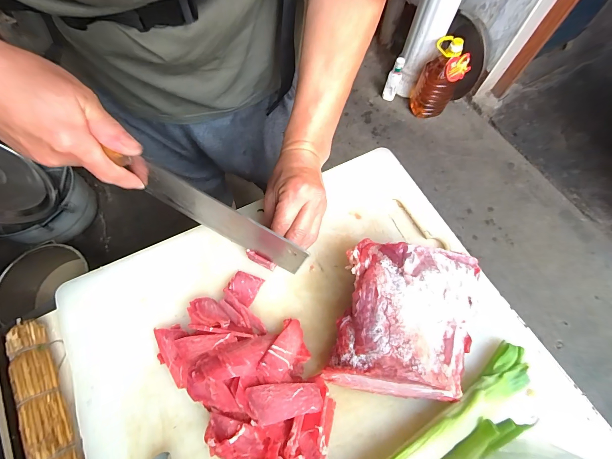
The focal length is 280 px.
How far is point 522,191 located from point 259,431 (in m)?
1.454

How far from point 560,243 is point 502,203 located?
0.861 feet

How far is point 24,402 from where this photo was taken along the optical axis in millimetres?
264

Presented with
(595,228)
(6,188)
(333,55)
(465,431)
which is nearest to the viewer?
(465,431)

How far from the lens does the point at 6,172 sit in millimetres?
973

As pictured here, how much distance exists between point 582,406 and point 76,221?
1413 mm

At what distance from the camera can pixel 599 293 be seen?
107.3 cm

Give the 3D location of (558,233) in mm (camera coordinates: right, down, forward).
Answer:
(1038, 18, 1163)

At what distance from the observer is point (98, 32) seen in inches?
10.52

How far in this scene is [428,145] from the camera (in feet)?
4.520

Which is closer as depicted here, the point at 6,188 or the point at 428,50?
the point at 6,188

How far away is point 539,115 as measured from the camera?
1379mm

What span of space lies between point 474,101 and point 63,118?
1.731 metres

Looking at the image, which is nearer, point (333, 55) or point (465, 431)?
point (465, 431)

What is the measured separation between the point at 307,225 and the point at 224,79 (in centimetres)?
23.9

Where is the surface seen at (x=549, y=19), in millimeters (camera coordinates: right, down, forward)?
(975, -841, 1132)

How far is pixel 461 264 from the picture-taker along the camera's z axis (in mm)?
280

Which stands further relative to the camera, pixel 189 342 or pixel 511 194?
pixel 511 194

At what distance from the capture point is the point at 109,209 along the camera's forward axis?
3.953 feet

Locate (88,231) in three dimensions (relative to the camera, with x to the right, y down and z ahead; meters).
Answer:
(-0.880, 0.010, 1.143)

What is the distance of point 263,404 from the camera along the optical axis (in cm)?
25.2

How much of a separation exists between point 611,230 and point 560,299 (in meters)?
0.381

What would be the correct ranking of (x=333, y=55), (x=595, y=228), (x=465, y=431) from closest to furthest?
1. (x=465, y=431)
2. (x=333, y=55)
3. (x=595, y=228)
